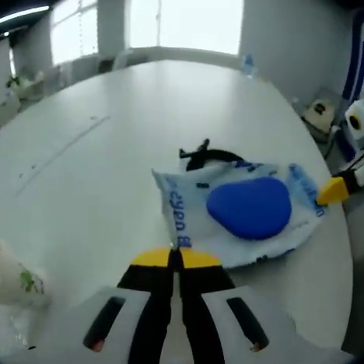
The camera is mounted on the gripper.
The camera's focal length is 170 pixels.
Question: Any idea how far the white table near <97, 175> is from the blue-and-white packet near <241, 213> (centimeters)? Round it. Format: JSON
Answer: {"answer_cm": 20}

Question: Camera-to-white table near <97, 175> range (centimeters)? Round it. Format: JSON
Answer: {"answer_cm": 22}

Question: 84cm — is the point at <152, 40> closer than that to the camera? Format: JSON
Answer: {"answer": false}

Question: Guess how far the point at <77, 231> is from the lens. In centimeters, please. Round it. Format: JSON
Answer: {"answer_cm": 16}

